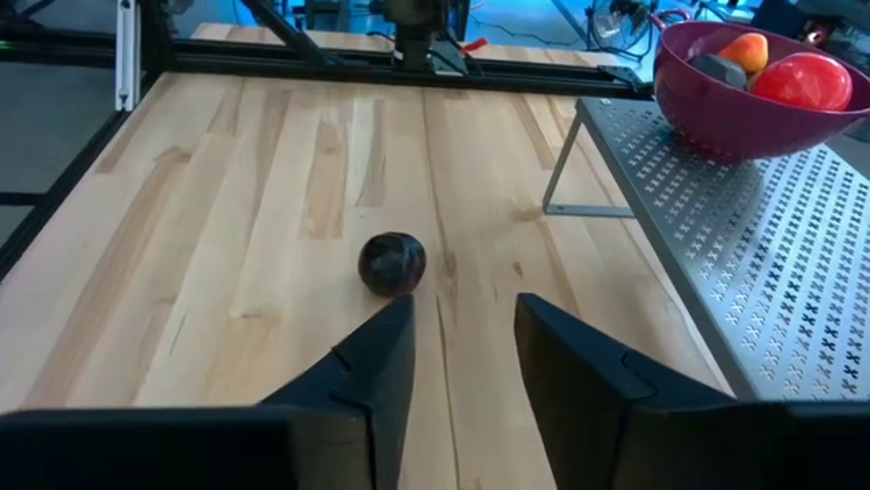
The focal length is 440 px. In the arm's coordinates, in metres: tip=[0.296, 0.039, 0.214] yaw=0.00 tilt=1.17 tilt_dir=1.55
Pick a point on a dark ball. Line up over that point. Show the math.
Dark ball: at (392, 262)
Spot straight below the gripper: below the picture
Gap right in the picture ≈ -0.034 m
Gap up in the picture ≈ 0.186 m
Picture right, in the arm's axes = (cos(yaw), sin(yaw)) = (cos(0.00), sin(0.00)) = (1.000, 0.000)
Picture up, in the arm's axes = (-sin(yaw), cos(yaw)) = (0.000, 1.000)
Move = gap right * picture right + gap up * picture up = -0.034 * (1.000, 0.000) + 0.186 * (0.000, 1.000) = (-0.034, 0.186) m
Target = tip + move = (0.296, 0.039) + (-0.034, 0.186) = (0.262, 0.225) m
Distance to move = sqrt((-0.034)^2 + 0.186^2) = 0.189 m
Lined up before moving (within 0.02 m)? 0.189 >= 0.02, so no
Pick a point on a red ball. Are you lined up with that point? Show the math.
Red ball: at (802, 82)
Spot straight below the gripper: below the picture
Gap right in the picture ≈ 0.235 m
Gap up in the picture ≈ 0.216 m
Picture right, in the arm's axes = (cos(yaw), sin(yaw)) = (cos(0.00), sin(0.00)) = (1.000, 0.000)
Picture up, in the arm's axes = (-sin(yaw), cos(yaw)) = (0.000, 1.000)
Move = gap right * picture right + gap up * picture up = 0.235 * (1.000, 0.000) + 0.216 * (0.000, 1.000) = (0.235, 0.216) m
Target = tip + move = (0.296, 0.039) + (0.235, 0.216) = (0.531, 0.255) m
Distance to move = sqrt(0.235^2 + 0.216^2) = 0.319 m
Lined up (within 0.02 m)? 0.319 >= 0.02, so no
